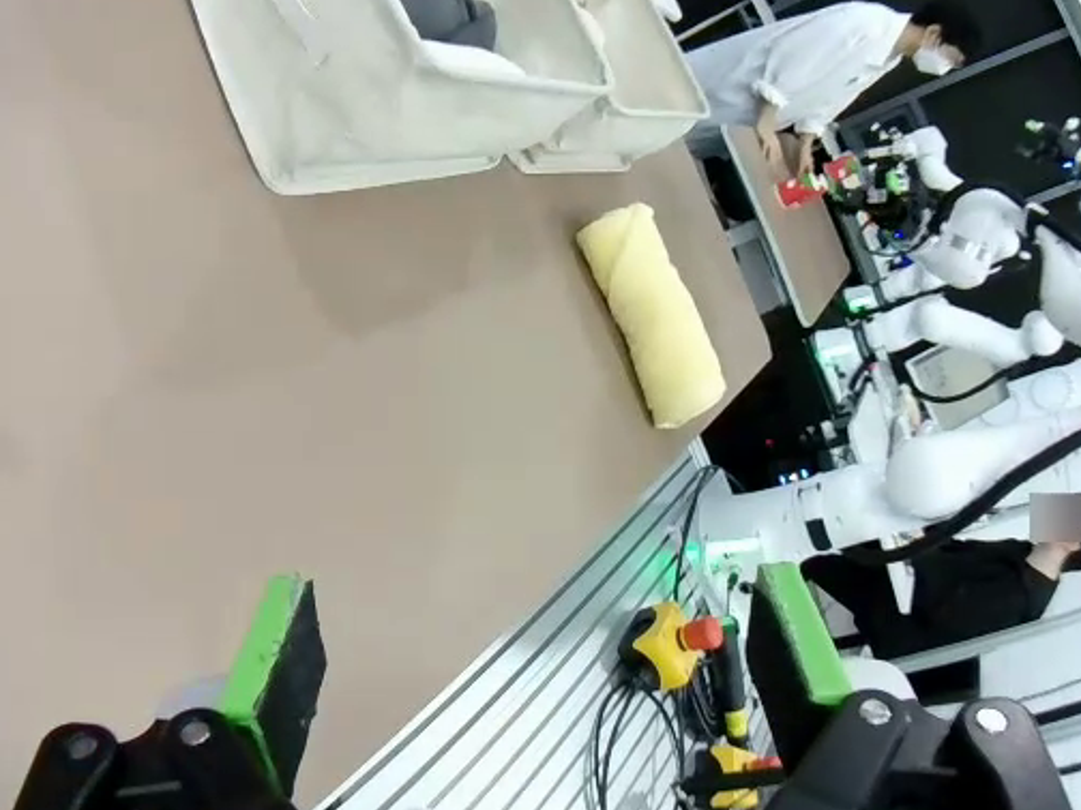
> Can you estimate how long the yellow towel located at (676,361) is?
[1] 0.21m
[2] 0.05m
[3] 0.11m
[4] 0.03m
1
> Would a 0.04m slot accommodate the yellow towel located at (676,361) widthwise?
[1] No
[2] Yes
1
